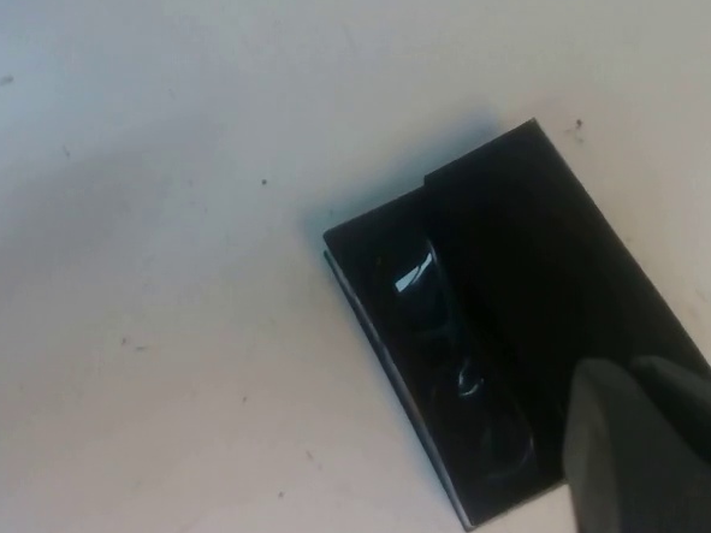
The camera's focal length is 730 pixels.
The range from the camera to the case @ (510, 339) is 35.6 centimeters.
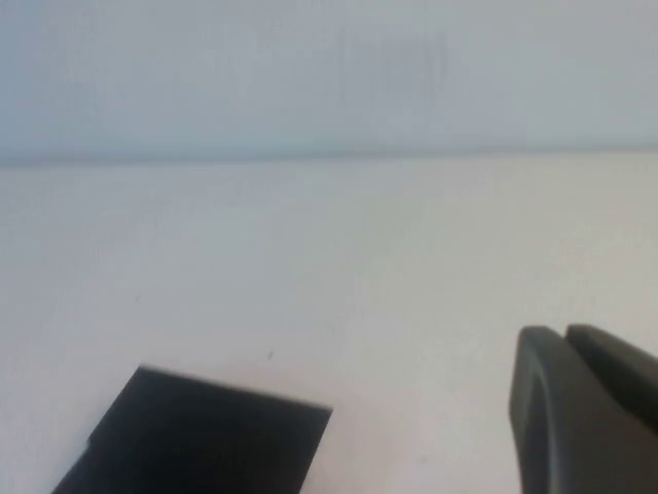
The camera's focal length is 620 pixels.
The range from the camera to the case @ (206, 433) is 44.2 centimeters.
